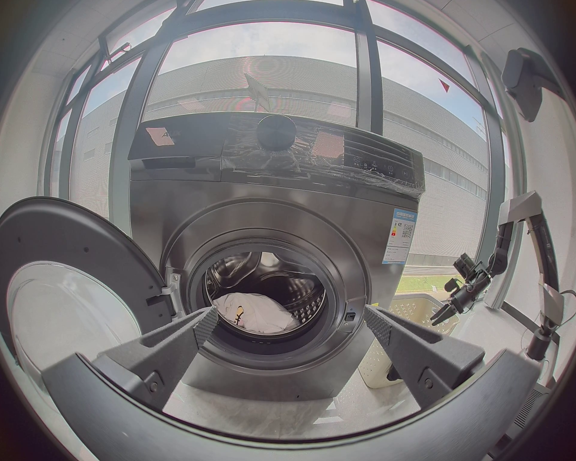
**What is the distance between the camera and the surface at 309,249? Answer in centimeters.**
33.9

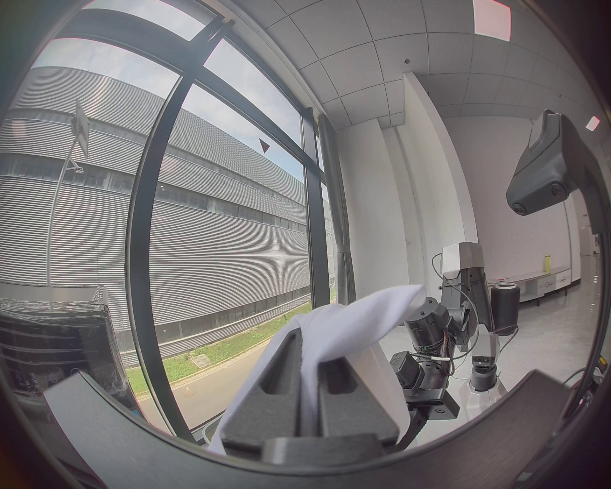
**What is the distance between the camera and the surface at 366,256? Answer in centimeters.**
195.7

